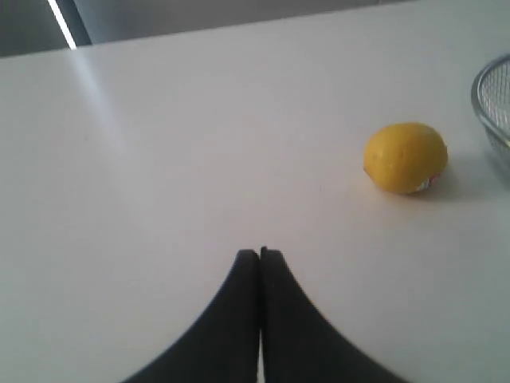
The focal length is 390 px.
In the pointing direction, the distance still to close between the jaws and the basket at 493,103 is 24.8 cm.
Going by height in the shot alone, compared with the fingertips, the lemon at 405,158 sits higher.
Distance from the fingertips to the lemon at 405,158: 21.1 cm.
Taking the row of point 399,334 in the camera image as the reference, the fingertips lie above it.
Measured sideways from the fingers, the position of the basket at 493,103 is 20.9 cm to the right.
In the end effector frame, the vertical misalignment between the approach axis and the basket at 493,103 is 0.8 cm up.
